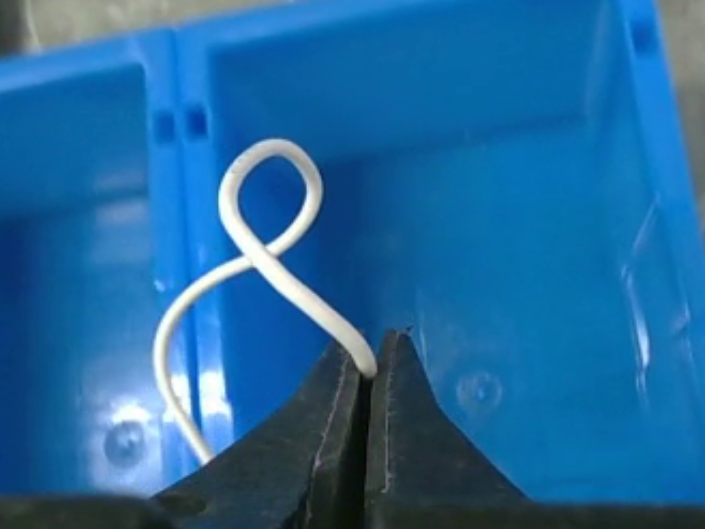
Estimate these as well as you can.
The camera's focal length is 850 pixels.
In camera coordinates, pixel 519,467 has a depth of 32.6 centimetres.
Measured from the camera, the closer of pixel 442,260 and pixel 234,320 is pixel 234,320.
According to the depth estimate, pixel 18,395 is 38.1 centimetres from the camera.
